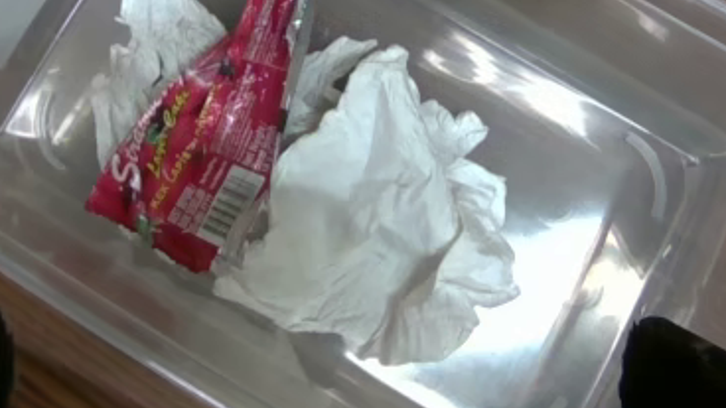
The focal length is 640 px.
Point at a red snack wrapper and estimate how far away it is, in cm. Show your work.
Pixel: (184, 182)
Endpoints: (183, 73), (278, 141)
Size in the image = √((278 − 183)² + (141 − 73)²) = 117 px
True size ≈ 5.0 cm
Distance = focal length × true size / size in the image = 640 × 5.0 / 117 = 27.4 cm
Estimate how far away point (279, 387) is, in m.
0.280
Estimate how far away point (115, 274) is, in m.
0.289
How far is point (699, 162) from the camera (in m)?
0.296
